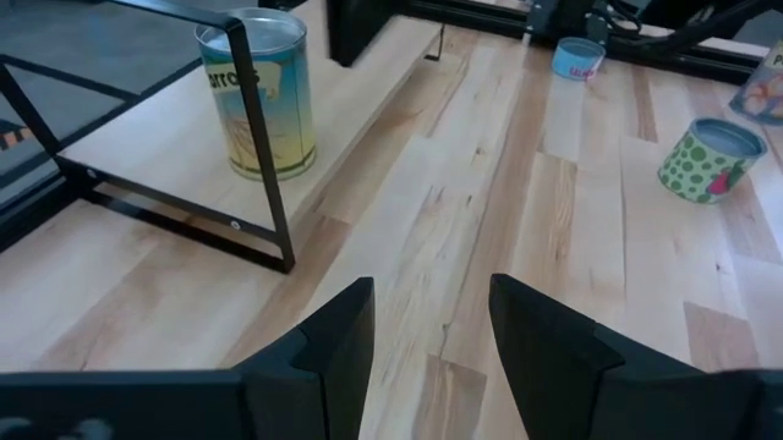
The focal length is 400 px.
object width the small blue can at 580,54: 6.1 centimetres
the small blue can at 580,54 distance from viewpoint: 53.9 centimetres
